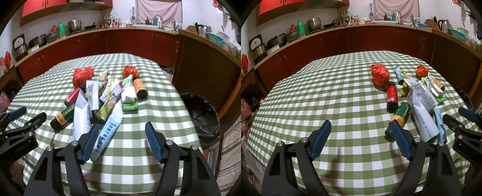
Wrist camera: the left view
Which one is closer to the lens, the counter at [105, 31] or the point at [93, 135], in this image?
point at [93, 135]
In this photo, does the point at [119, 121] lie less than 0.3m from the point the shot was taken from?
yes
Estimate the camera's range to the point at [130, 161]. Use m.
0.107
